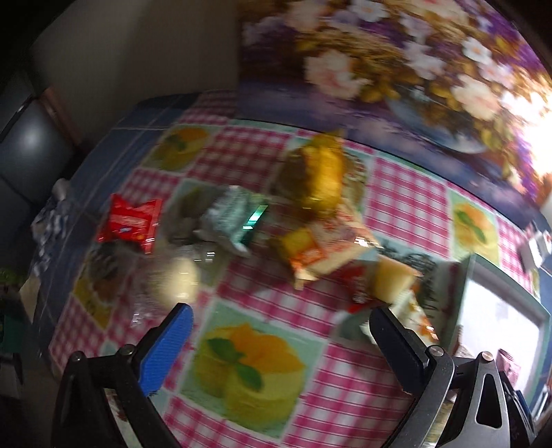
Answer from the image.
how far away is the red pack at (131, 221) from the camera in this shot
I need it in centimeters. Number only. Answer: 21.2
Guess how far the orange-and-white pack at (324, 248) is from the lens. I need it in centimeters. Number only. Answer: 17.9
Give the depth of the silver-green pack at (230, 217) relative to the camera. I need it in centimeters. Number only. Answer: 20.8
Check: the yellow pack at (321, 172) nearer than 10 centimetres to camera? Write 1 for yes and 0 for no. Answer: 0
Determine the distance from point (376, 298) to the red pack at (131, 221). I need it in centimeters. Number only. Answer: 28.4
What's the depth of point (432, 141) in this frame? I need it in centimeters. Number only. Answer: 21.4
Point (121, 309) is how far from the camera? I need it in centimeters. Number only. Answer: 20.2
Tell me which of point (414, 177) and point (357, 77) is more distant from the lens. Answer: point (414, 177)
